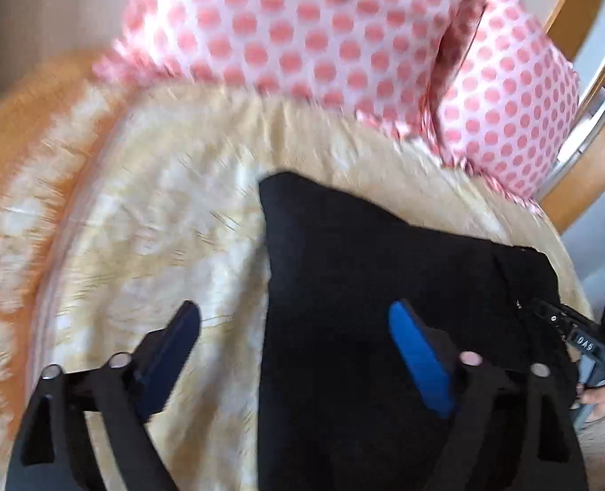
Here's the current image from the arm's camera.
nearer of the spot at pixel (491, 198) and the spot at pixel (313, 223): The spot at pixel (313, 223).
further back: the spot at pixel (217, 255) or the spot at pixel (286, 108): The spot at pixel (286, 108).
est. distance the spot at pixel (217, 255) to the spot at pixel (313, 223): 0.068 meters.
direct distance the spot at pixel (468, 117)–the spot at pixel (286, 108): 0.319 meters.
